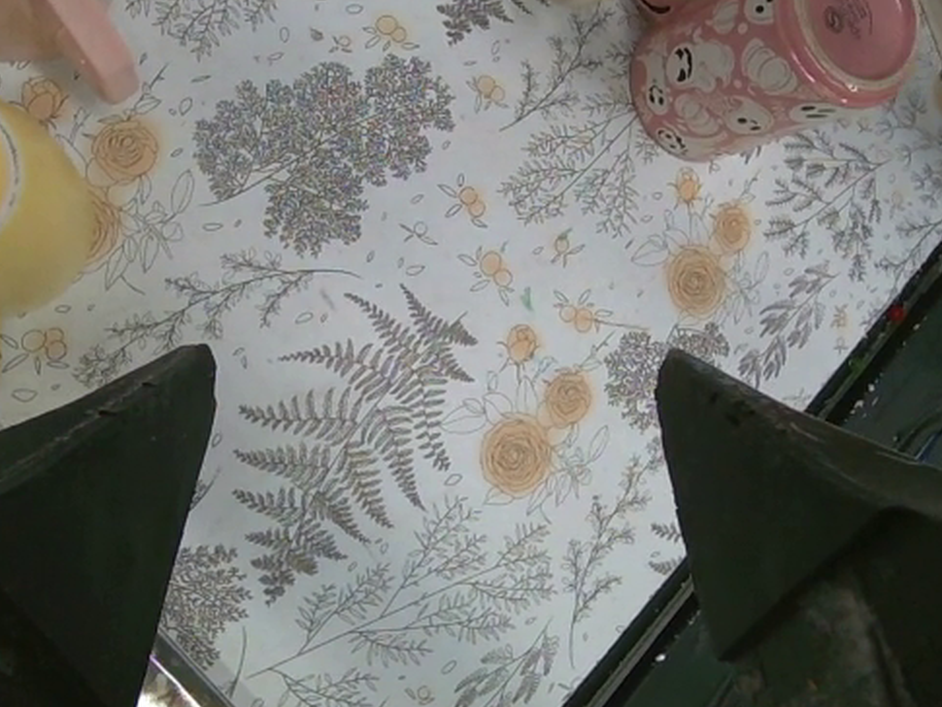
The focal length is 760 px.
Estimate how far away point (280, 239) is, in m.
0.357
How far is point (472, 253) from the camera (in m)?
0.389
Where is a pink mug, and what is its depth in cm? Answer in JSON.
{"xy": [797, 43], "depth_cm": 32.4}
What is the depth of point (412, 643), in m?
0.361
